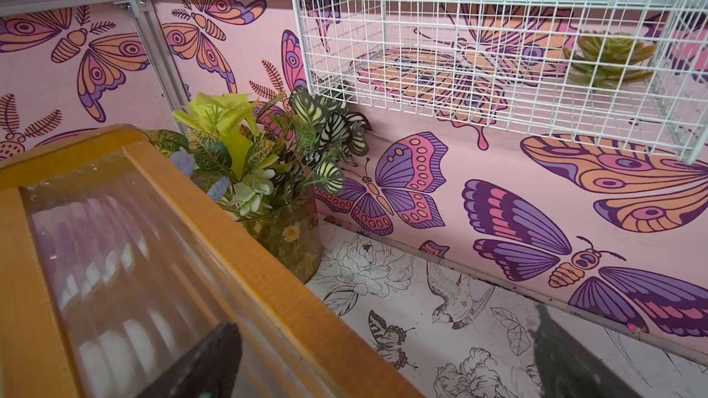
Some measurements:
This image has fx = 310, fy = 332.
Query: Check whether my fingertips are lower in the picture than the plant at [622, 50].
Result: Yes
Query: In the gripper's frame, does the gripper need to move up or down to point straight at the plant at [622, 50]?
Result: Up
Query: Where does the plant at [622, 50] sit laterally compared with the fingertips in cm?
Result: Right by 18.6 centimetres
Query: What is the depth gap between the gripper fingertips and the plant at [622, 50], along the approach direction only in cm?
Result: 19.1 centimetres
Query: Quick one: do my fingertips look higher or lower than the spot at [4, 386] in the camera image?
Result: Higher
